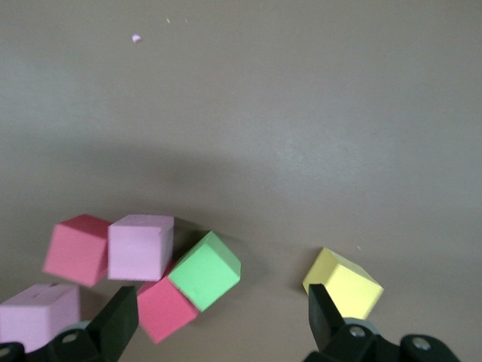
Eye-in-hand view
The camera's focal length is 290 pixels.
Would the pink block at pixel x=77, y=249 be cut away before the middle if you cropped the photo bit by bit from its right side?
A: yes
B: no
Answer:
B
In a pixel editor, which arrow, right or left, would you hold to drag a marker placed on the red block at pixel x=166, y=311 over to the pink block at pixel x=77, y=249?
A: left
B: right
Answer:
A
Viewed from the camera, which direction does the yellow foam cube at pixel x=354, y=290 move if it trades places with the green cube at pixel x=208, y=271: left or right?
A: left
B: right
Answer:
A
Should I advise someone starting from the yellow foam cube at pixel x=354, y=290 to search to the right in the image for the red block at pixel x=166, y=311?
A: yes
B: no
Answer:
B
